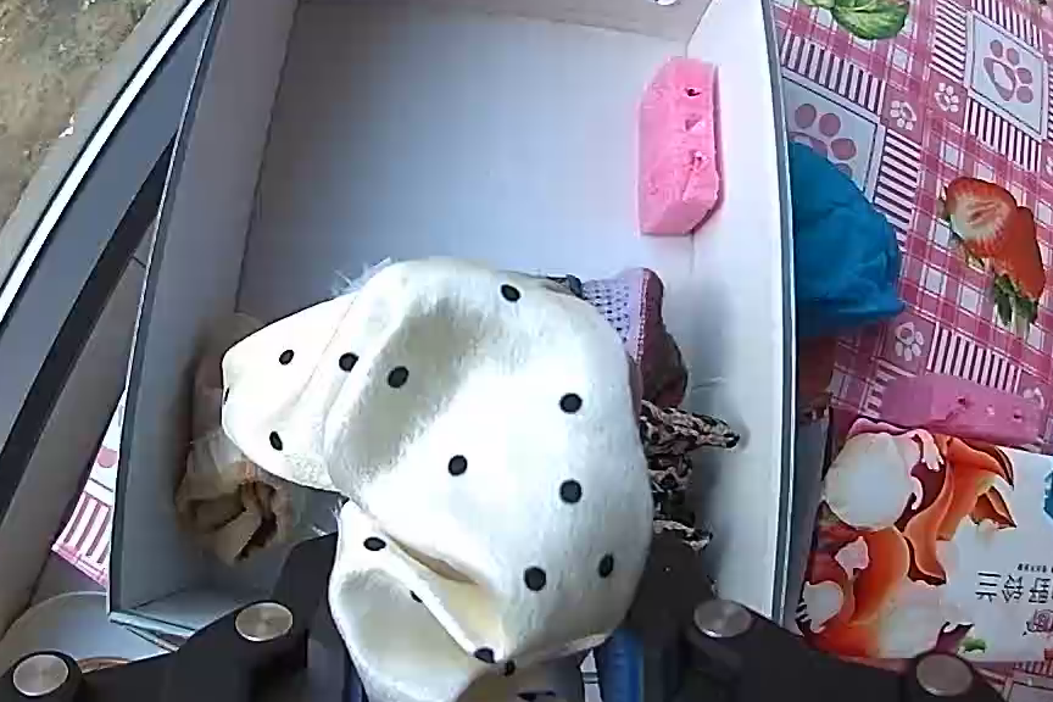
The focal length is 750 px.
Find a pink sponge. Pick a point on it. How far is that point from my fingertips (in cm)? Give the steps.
Where the fingertips would meet: pixel (486, 486), depth ~ 13.1 cm
Pink sponge: pixel (679, 182), depth ~ 29.6 cm
Forward = object depth - fingertip depth = 29.6 - 13.1 = 16.5 cm
Right of the fingertips ~ 7.8 cm
Down from the fingertips ~ -7.9 cm
Total distance = sqrt(forward**2 + right**2 + down**2) = sqrt(16.5**2 + 7.8**2 + (-7.9)**2) = 19.9 cm
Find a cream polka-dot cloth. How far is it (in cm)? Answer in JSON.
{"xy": [462, 402], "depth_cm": 8.0}
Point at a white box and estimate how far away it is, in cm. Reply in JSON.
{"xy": [435, 50], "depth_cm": 34.7}
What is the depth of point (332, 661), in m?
0.073
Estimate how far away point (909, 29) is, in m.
0.378
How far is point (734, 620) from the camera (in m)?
0.077
